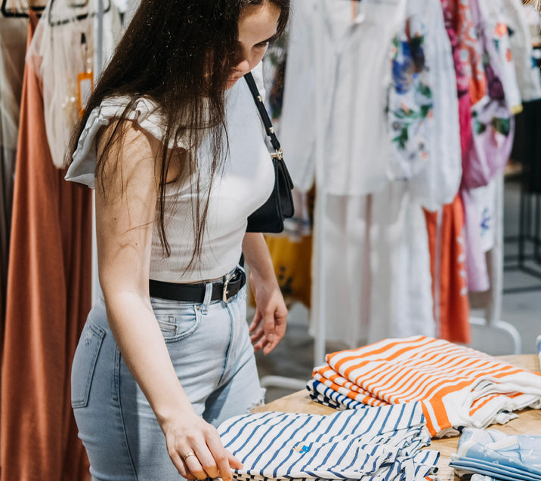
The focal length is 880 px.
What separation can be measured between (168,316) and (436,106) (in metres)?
1.92

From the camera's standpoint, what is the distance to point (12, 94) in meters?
2.32

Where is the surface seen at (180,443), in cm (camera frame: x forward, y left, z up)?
(111, 11, -26)

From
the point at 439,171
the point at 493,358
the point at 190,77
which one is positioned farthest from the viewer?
the point at 439,171

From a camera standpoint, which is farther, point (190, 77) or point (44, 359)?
point (44, 359)

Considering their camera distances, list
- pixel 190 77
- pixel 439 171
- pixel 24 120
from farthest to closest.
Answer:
pixel 439 171
pixel 24 120
pixel 190 77

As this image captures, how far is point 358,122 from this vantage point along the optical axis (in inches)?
121

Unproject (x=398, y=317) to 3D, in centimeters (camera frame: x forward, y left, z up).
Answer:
(324, -47, -28)

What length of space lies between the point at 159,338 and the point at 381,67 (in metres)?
2.04

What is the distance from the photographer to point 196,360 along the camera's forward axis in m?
1.38

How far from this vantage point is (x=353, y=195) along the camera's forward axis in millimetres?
3187

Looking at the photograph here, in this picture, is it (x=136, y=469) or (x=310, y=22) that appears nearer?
(x=136, y=469)

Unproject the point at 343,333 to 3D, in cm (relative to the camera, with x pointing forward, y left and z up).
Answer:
(340, -28, -36)

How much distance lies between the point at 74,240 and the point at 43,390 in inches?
16.4

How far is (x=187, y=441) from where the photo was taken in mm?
1113

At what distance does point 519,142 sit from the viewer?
754cm

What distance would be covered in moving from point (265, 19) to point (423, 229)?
2.03 meters

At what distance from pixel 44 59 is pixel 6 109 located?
0.57ft

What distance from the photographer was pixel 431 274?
131 inches

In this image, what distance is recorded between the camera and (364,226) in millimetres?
3273

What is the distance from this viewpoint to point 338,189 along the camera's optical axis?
316cm

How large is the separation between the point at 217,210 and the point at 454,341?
2.23 m
